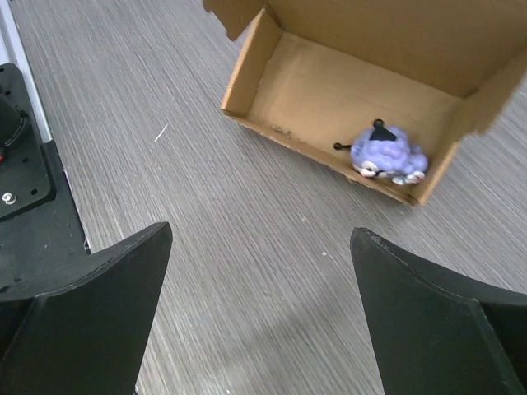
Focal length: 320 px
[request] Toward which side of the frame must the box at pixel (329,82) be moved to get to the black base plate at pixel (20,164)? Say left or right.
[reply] left
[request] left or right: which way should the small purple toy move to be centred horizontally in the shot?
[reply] left
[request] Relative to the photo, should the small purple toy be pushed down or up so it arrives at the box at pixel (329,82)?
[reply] up
